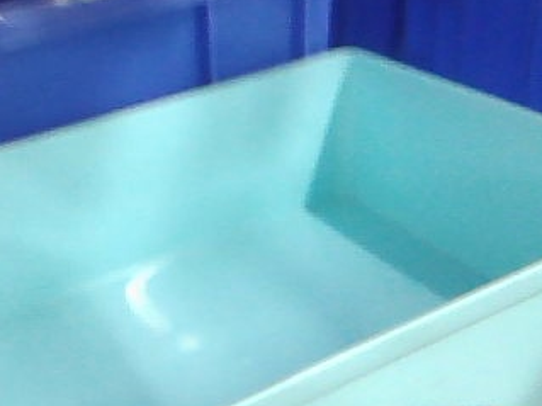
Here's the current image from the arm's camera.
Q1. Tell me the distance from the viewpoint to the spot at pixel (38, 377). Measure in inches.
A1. From the viewpoint of this photo, the spot at pixel (38, 377) is 16.5 inches away.

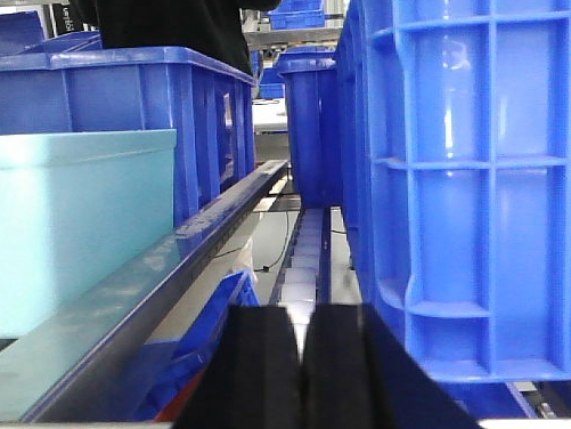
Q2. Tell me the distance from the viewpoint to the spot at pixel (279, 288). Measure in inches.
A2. From the viewpoint of this photo, the spot at pixel (279, 288) is 17.1 inches away.

